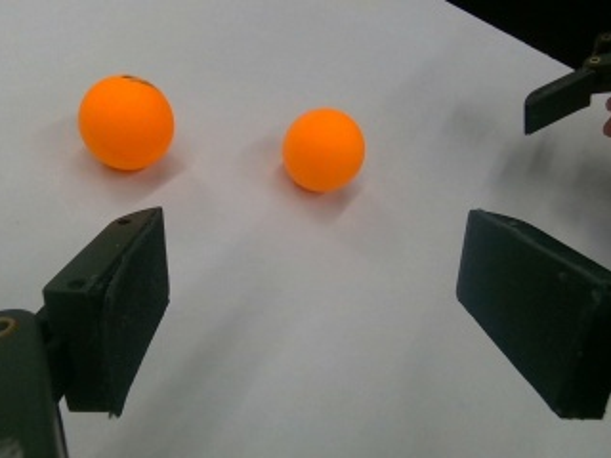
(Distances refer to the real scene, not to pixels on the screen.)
- Euclidean distance point x=86, y=239 to point x=543, y=281: 15.4 centimeters
- point x=392, y=214 vs point x=174, y=168 depth delta: 3.1 centimeters
- 3D distance between point x=505, y=50 and point x=210, y=287: 36.7 centimeters
- point x=210, y=287 depth value: 16.6 centimeters
